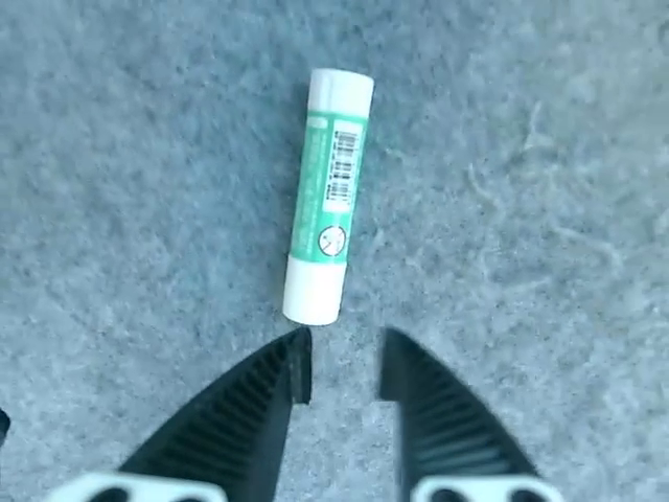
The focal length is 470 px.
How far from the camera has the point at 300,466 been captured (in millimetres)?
187

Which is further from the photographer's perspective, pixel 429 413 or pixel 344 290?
pixel 344 290

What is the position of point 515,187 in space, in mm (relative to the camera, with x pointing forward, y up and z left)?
(165, 22, -59)

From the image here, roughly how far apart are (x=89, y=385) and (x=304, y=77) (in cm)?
13.8

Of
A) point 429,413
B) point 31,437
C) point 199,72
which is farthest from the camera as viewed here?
point 31,437

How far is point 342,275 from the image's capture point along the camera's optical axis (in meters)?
0.159

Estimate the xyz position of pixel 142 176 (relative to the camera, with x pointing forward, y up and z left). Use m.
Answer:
(0.162, 0.026, 0.070)

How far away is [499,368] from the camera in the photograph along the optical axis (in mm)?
180

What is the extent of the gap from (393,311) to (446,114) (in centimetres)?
7.2

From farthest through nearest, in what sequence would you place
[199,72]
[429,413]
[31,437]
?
[31,437] > [199,72] > [429,413]

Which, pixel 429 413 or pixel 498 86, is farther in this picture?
pixel 498 86

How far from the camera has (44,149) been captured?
15.9 centimetres

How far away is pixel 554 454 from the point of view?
0.189m

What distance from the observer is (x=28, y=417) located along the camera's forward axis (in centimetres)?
18.0

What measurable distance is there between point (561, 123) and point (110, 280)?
0.167 metres

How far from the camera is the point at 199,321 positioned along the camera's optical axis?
17.3 centimetres

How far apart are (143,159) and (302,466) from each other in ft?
0.427

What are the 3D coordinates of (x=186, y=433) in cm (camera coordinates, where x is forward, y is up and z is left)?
(8.8, -3.4, 3.0)

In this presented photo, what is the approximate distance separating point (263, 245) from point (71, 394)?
3.69 inches

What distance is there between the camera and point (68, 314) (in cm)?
17.2

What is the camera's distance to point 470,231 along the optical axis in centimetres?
16.8

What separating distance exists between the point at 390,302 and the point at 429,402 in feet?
0.249

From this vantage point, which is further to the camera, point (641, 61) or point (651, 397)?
point (651, 397)
